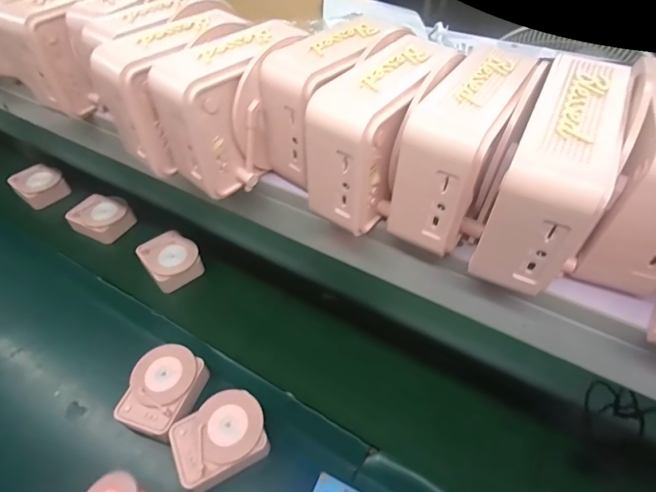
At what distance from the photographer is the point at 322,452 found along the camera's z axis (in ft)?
1.988

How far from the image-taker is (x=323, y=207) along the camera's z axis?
0.273m

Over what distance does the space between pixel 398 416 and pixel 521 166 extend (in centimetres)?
73.9

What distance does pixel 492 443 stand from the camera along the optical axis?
69.3 centimetres

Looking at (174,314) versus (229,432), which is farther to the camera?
(174,314)

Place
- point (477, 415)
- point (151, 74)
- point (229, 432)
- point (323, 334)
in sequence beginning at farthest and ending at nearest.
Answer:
point (323, 334) > point (477, 415) > point (229, 432) > point (151, 74)

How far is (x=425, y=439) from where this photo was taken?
2.529ft

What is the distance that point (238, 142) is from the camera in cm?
29.1

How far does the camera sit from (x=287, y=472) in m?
0.589

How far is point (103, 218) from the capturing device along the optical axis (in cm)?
91.3

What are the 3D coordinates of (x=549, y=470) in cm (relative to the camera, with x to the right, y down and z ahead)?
(34.6, 35.2, 61.7)

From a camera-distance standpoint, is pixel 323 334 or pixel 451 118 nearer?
pixel 451 118

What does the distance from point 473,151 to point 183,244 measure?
0.767 meters

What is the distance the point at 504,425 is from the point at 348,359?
1.106ft

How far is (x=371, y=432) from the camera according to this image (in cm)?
83.5

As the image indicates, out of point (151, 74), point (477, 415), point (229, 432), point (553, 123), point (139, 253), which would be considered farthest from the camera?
point (139, 253)

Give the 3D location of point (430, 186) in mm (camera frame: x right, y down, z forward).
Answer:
(59, -35, 227)

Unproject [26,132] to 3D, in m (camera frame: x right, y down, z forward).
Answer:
(-0.871, -0.328, 1.136)

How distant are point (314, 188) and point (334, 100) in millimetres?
65

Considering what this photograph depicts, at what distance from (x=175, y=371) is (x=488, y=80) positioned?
616mm

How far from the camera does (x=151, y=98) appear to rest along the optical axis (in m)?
0.279

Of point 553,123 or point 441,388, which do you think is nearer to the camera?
point 553,123

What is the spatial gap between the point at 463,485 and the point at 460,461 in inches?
1.44
